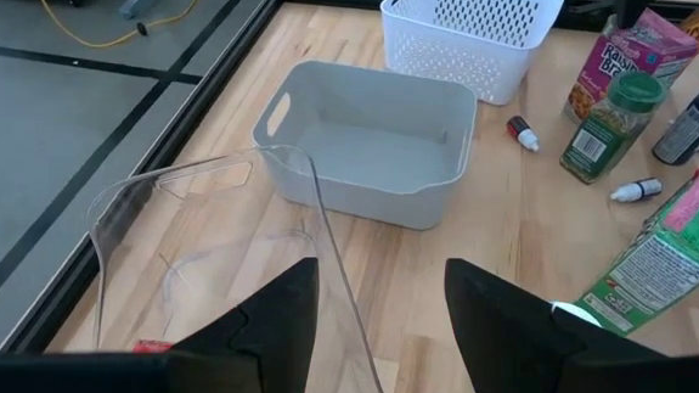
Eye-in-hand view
From the TCP, which is closer: the white basket at pixel (x=464, y=44) or the green packet at pixel (x=678, y=253)? Return JSON. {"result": "green packet"}
you need to point at the pink cereal box at pixel (x=652, y=48) - up or down in your camera picture? Return JSON. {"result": "up"}
After a 70 cm push forward along its pointing axis, is the end effector still shy of the pink cereal box at pixel (x=652, y=48)? Return JSON. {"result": false}
Tell me the distance between the camera and the grey bin at pixel (x=382, y=123). I need it in centimeters. Return JSON. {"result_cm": 45.9}
